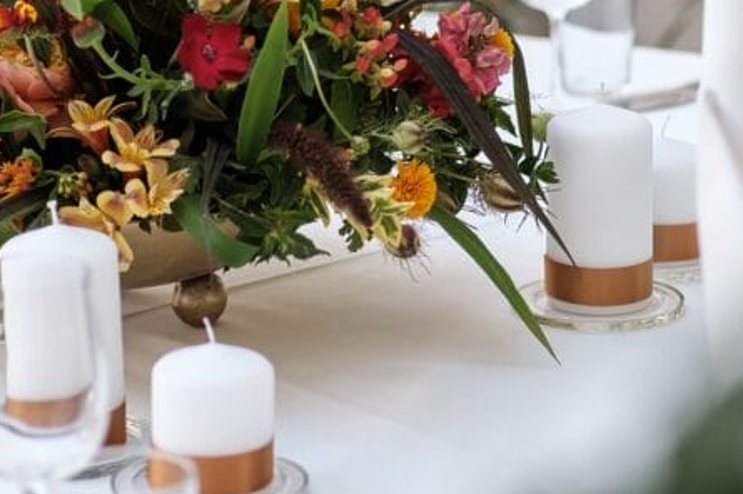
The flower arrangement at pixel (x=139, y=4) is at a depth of 1.600 m.
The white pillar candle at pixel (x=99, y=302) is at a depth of 1.305 m.
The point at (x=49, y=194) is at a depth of 1.562 m.
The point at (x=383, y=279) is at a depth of 1.781 m.
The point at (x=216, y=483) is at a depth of 1.442 m.
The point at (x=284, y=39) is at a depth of 1.536 m.
